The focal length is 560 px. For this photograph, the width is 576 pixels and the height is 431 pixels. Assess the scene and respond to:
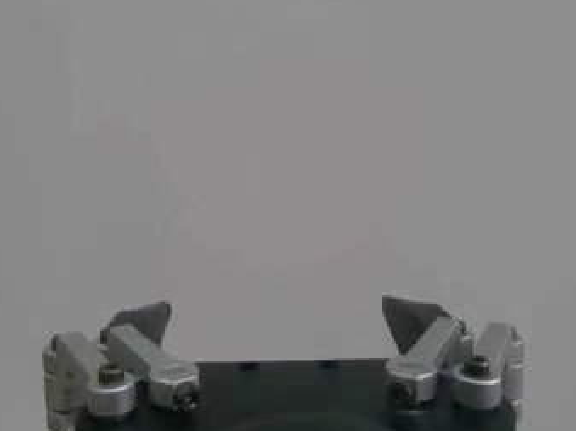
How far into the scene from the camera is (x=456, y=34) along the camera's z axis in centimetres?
48.5

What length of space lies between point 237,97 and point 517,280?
1.001 ft

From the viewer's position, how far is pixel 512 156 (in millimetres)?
463

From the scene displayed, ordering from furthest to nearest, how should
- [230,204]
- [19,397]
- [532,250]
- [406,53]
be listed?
[19,397]
[230,204]
[406,53]
[532,250]

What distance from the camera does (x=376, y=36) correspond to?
51.0 cm

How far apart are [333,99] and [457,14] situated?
13.0cm

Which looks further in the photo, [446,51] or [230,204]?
[230,204]

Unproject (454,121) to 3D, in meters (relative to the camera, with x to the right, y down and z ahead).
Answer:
(0.141, -0.080, 0.479)

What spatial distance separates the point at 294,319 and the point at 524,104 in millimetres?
270

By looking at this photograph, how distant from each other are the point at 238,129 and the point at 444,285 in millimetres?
241

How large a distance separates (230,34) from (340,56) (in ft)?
0.401

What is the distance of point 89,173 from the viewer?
0.608 m

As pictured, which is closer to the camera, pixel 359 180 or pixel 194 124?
pixel 359 180

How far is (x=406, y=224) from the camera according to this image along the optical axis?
48.7cm

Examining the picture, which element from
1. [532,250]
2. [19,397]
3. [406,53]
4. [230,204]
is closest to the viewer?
[532,250]

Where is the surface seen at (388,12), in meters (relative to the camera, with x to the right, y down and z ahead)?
(0.092, -0.186, 0.509)

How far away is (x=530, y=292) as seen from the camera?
0.454 m

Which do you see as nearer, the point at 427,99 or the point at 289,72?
the point at 427,99

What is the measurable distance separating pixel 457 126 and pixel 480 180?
50mm

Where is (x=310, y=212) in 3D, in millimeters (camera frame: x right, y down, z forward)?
(20, -3, 518)

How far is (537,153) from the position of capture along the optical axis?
45.8 cm

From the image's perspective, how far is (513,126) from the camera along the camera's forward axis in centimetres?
46.4

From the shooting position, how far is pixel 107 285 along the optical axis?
58.8 centimetres
